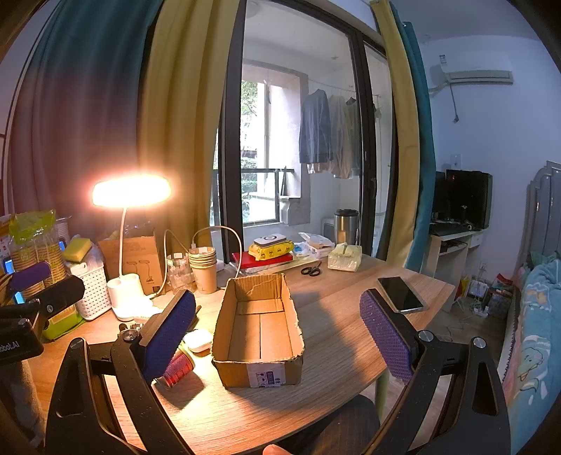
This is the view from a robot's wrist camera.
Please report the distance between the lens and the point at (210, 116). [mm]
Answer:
566 millimetres
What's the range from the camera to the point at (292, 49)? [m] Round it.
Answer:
0.89 metres
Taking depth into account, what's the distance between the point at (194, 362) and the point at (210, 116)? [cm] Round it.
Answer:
63 centimetres
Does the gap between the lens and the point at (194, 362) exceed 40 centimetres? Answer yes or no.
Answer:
no
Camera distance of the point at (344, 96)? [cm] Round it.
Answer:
124 centimetres
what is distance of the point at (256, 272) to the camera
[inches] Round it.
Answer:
26 inches
